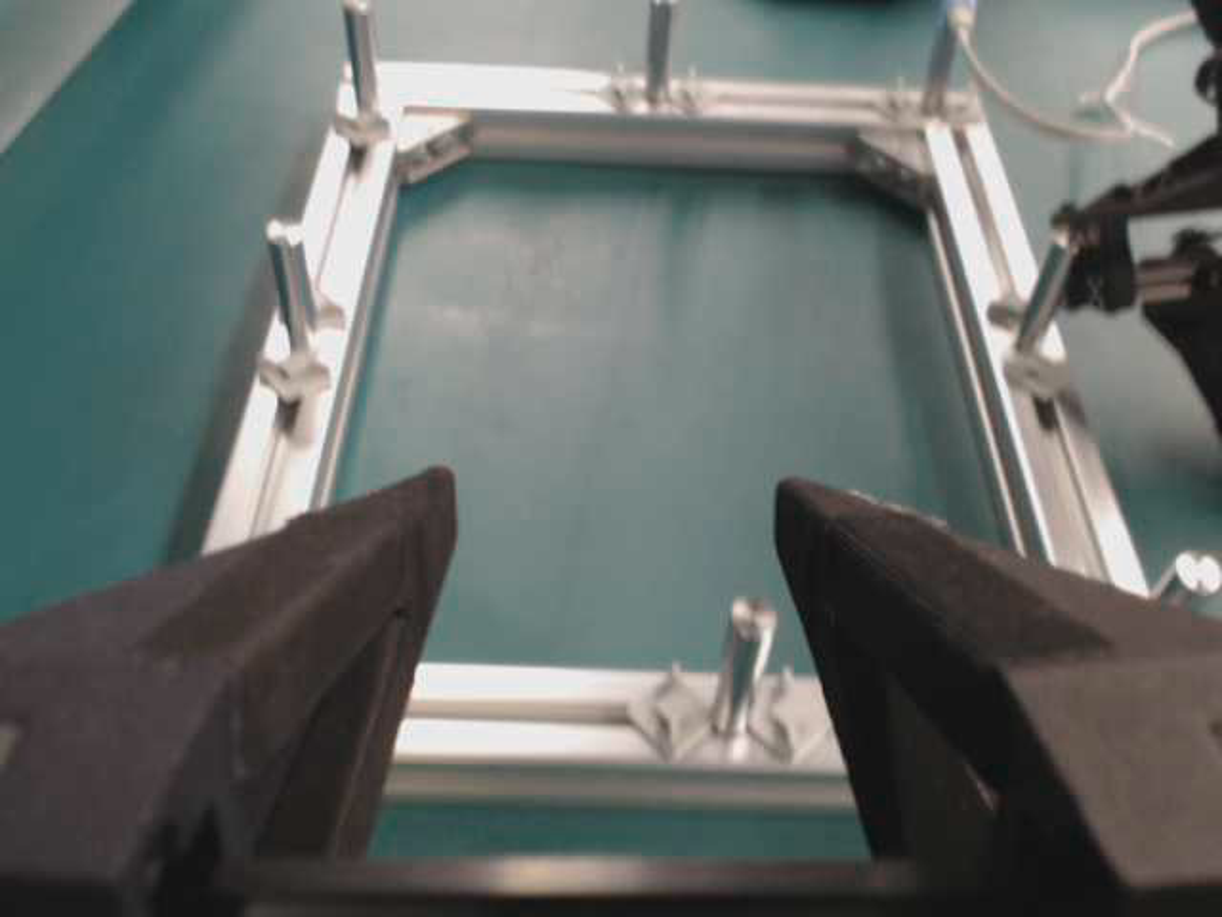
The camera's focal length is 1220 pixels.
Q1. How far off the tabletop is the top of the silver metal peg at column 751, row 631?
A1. Its top is 8.2 cm up.

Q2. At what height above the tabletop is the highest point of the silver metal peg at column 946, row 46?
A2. It reaches 7.2 cm.

